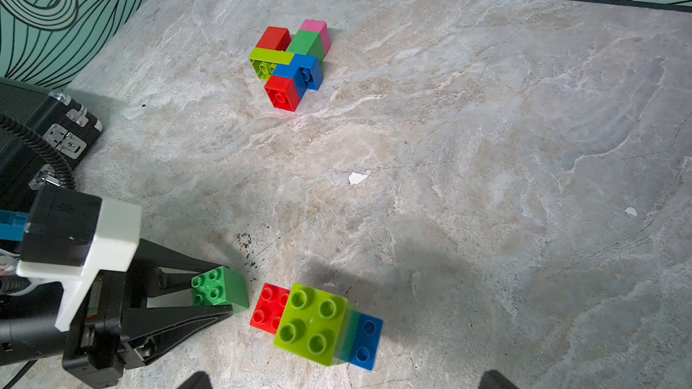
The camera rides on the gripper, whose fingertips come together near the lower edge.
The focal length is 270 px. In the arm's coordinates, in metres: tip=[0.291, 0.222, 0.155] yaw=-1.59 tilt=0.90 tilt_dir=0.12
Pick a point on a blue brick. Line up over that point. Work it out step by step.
Blue brick: pixel (366, 340)
Spot straight below the gripper: (370, 373)
Offset right in the picture ≈ 0.002 m
Offset up in the picture ≈ 0.020 m
Picture right, in the arm's axes = (cos(yaw), sin(yaw)) = (cos(-1.59), sin(-1.59)) = (-0.019, -1.000)
Picture up, in the arm's axes = (-sin(yaw), cos(yaw)) = (1.000, -0.019)
Move = offset right × picture right + offset up × picture up = 0.002 × (-0.019, -1.000) + 0.020 × (1.000, -0.019) = (0.020, -0.002) m
Goal = tip + move = (0.291, 0.222) + (0.020, -0.002) = (0.311, 0.220) m
Distance to move = √(0.020² + (-0.002)²) = 0.02010 m
Lined up already (within 0.02 m)? 0.02010 ≥ 0.02, so no
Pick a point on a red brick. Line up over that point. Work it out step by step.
Red brick: pixel (269, 307)
Spot straight below the gripper: (370, 373)
Offset right in the picture ≈ -0.072 m
Offset up in the picture ≈ 0.043 m
Picture right, in the arm's axes = (cos(yaw), sin(yaw)) = (cos(-1.59), sin(-1.59)) = (-0.019, -1.000)
Picture up, in the arm's axes = (-sin(yaw), cos(yaw)) = (1.000, -0.019)
Move = offset right × picture right + offset up × picture up = -0.072 × (-0.019, -1.000) + 0.043 × (1.000, -0.019) = (0.044, 0.071) m
Goal = tip + move = (0.291, 0.222) + (0.044, 0.071) = (0.335, 0.293) m
Distance to move = √(0.044² + 0.071²) = 0.084 m
Lined up already (within 0.02 m)? 0.084 ≥ 0.02, so no
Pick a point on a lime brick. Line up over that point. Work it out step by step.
Lime brick: pixel (313, 323)
Spot straight below the gripper: (370, 373)
Offset right in the picture ≈ -0.020 m
Offset up in the picture ≈ 0.025 m
Picture right, in the arm's axes = (cos(yaw), sin(yaw)) = (cos(-1.59), sin(-1.59)) = (-0.019, -1.000)
Picture up, in the arm's axes = (-sin(yaw), cos(yaw)) = (1.000, -0.019)
Move = offset right × picture right + offset up × picture up = -0.020 × (-0.019, -1.000) + 0.025 × (1.000, -0.019) = (0.025, 0.020) m
Goal = tip + move = (0.291, 0.222) + (0.025, 0.020) = (0.316, 0.242) m
Distance to move = √(0.025² + 0.020²) = 0.032 m
Lined up already (within 0.02 m)? 0.032 ≥ 0.02, so no
